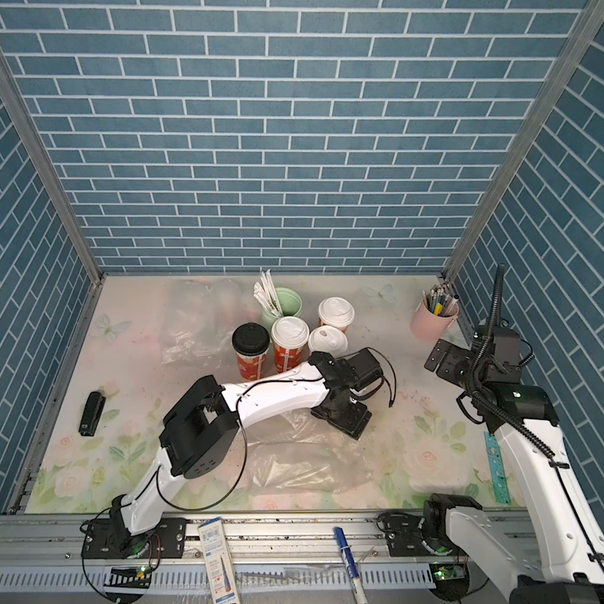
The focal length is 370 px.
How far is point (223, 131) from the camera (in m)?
0.902
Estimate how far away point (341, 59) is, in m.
0.786
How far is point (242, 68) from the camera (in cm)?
79.4
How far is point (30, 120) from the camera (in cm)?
87.6
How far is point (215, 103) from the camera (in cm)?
85.4
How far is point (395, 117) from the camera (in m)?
0.883
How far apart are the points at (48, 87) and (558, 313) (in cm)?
124.3
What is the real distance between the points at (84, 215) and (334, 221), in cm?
74.5
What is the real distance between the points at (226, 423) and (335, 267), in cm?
88.0
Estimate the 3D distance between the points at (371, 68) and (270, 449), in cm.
87.4
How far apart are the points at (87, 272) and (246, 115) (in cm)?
72.3
